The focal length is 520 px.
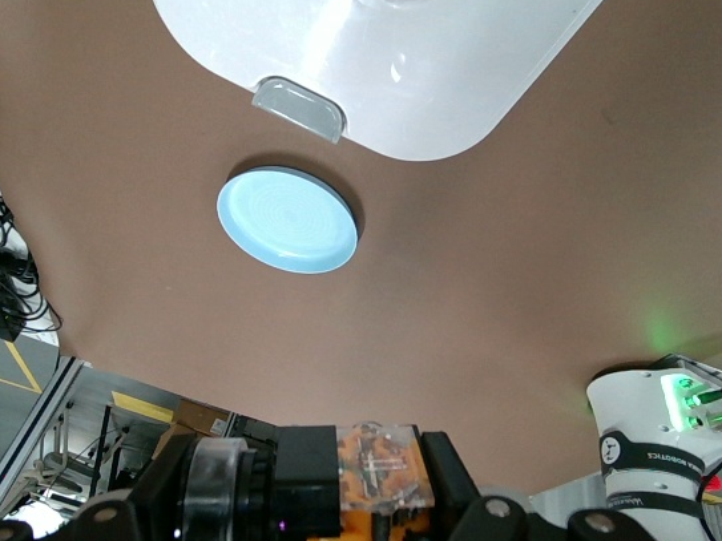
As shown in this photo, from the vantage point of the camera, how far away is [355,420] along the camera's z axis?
1.19 metres

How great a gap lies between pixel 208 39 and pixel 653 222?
0.49 m

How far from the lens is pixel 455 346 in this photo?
84.7 centimetres

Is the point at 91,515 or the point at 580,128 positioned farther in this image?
the point at 580,128

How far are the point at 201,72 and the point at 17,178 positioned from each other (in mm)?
404

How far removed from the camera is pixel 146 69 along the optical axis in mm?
542

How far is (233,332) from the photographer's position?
0.97 meters

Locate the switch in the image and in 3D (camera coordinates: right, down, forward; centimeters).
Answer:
[361, 475], at (0.0, 5.5, 13.8)

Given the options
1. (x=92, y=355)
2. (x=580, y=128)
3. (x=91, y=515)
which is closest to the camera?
(x=91, y=515)

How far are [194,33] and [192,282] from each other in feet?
1.95

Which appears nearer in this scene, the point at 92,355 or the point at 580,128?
the point at 580,128

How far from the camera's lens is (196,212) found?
0.71 metres

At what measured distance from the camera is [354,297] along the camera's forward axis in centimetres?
79.6

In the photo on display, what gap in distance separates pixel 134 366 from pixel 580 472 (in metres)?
1.05

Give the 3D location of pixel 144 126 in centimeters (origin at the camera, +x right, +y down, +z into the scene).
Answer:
(-26.1, -17.3, 60.7)

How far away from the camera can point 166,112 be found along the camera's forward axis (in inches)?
22.95

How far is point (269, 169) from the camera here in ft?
2.01

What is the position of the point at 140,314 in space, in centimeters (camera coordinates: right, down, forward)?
(-43.4, 8.6, 99.4)
